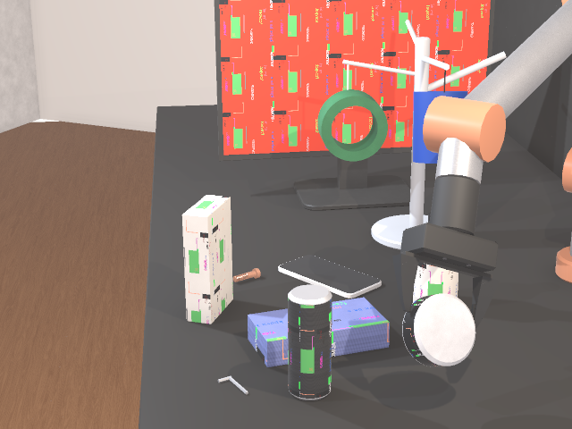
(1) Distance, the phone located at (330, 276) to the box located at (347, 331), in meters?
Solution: 0.25 metres
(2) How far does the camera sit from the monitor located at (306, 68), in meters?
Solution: 1.91 metres
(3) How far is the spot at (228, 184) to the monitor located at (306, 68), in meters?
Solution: 0.31 metres
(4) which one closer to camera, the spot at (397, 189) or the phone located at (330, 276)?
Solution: The phone located at (330, 276)
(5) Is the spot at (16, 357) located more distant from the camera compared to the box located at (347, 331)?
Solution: Yep
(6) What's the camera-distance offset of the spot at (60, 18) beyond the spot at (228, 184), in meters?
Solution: 3.57 metres
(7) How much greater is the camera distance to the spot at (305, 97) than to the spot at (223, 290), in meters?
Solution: 0.43 metres
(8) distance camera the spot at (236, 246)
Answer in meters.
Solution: 1.75 metres
